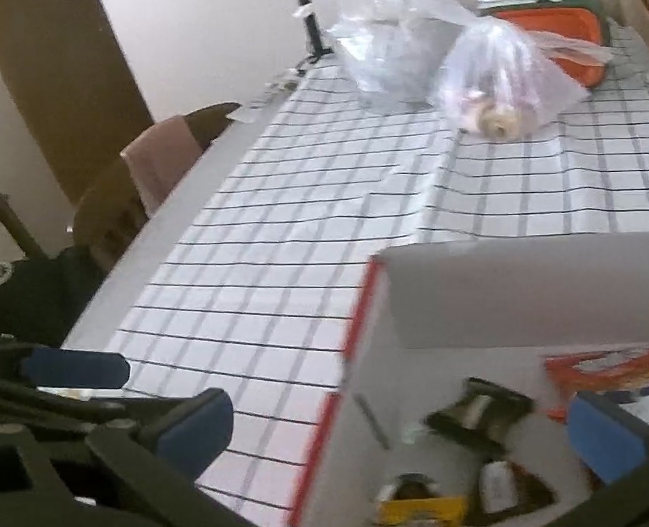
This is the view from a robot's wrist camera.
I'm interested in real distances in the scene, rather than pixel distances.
Q: distance between the point at (464,229) and the point at (55,193)?
Answer:
I'd say 218.0cm.
Is the camera closer to the point at (464,229) than to the point at (384,324)?
Answer:
no
Say the depth of the point at (536,454).
Answer:
31.5cm from the camera.
So how much further back is the point at (55,193) than the point at (292,250), then?
Answer:
Looks like 157.2cm.
Tell me the distance from the viewpoint to the point at (538,381).
Answer:
Approximately 35.8cm.
How far are the point at (538,381) and the point at (292,250) from each other?
Answer:
Best guess: 32.1cm.
Taking depth into account, what's the distance between the point at (384,324) and the point at (441,189)?
Answer:
About 25.5cm.
Checking: how far is the point at (441,189) from my camera right now?
Answer:
I'd say 56.8cm.
